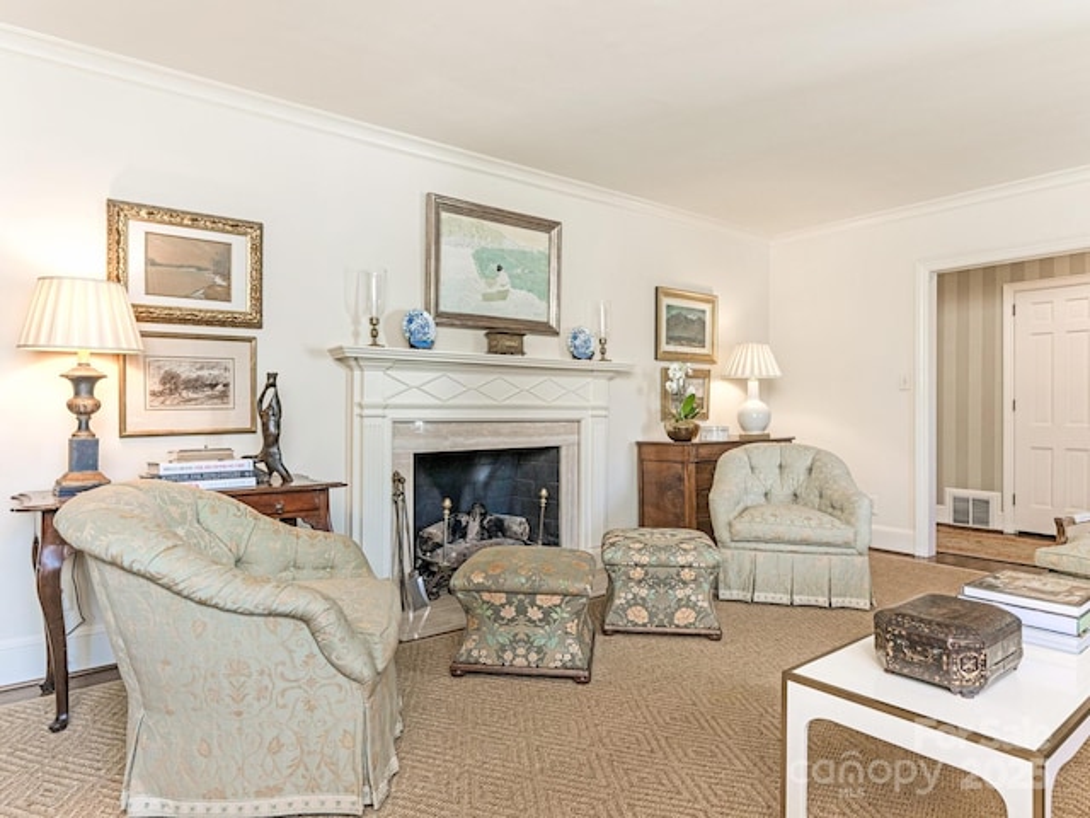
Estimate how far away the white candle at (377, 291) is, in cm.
337.1
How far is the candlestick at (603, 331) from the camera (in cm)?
434.0
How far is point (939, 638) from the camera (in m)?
1.631
